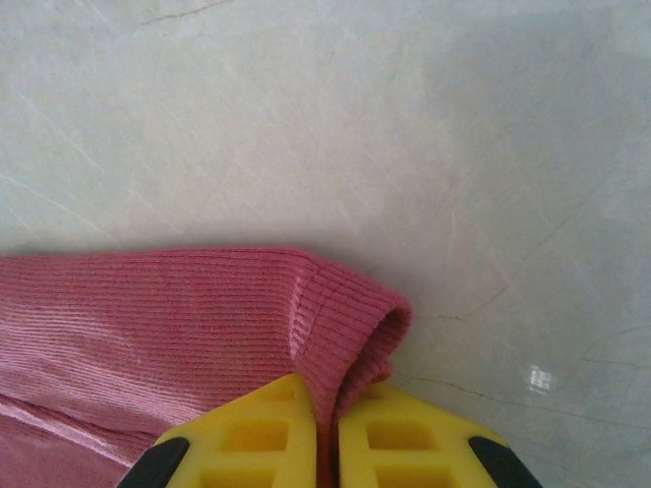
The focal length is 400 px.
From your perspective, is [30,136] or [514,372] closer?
[514,372]

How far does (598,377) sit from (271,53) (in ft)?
0.292

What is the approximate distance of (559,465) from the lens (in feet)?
0.277

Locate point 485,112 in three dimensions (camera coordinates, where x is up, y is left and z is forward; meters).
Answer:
(0.023, -0.028, 0.068)

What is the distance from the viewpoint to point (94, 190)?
0.108 m

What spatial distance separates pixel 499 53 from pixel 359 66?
2.4 cm

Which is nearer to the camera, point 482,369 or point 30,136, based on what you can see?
point 482,369

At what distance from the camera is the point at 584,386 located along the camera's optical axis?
0.077 m

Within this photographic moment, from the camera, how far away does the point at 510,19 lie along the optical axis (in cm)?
6.2

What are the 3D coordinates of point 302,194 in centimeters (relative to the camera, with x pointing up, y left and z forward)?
(1.1, 0.4, 8.6)

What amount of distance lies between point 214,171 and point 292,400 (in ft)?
0.174

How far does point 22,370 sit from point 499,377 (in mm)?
144

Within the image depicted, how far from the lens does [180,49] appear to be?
8.5cm

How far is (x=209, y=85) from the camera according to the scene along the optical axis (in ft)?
0.280

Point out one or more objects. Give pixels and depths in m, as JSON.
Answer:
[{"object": "pale table", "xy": [406, 123], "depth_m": 0.073}]

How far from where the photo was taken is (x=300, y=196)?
0.283 feet

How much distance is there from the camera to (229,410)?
73 millimetres

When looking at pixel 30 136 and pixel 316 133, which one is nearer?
pixel 316 133
